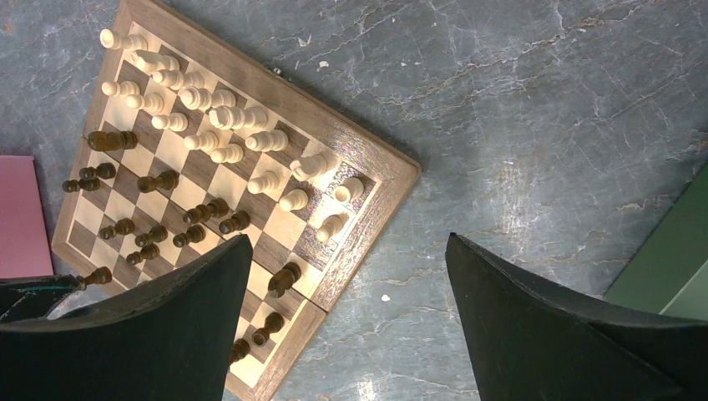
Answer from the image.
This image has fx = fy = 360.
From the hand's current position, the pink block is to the left.
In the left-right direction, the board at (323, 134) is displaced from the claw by 1.9 cm left.
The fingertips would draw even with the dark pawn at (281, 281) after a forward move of 4.6 cm.
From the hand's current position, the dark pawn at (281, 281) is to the left.
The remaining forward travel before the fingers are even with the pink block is 12.4 cm.
